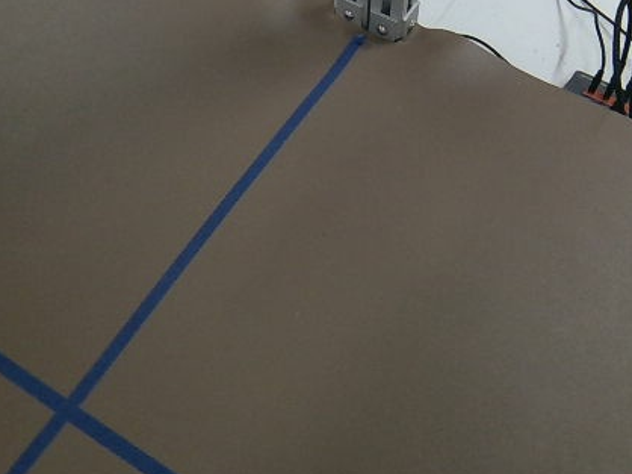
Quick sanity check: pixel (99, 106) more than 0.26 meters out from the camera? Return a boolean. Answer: true
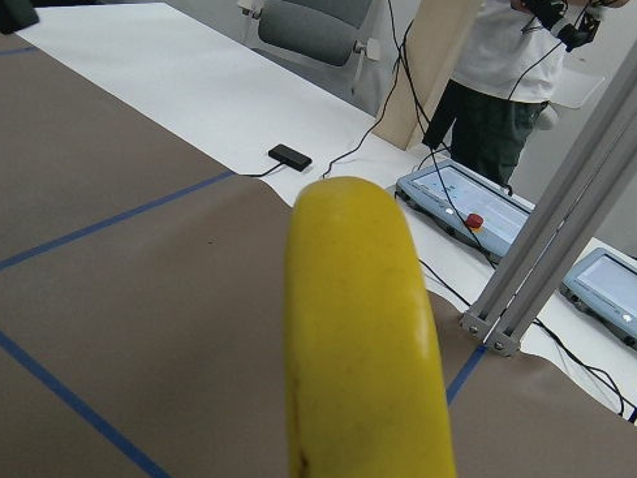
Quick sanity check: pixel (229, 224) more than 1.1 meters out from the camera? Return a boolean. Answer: false
